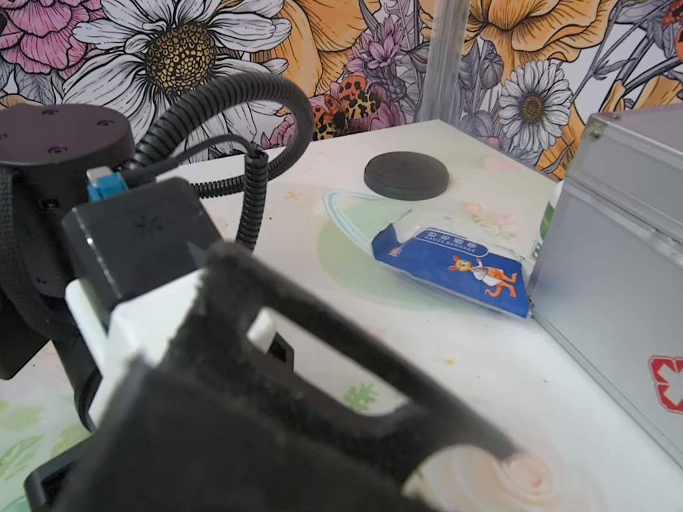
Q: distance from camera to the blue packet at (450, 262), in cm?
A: The blue packet at (450, 262) lies at roughly 37.6 cm from the camera.
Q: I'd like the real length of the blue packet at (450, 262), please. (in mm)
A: The overall length of the blue packet at (450, 262) works out to 134 mm.
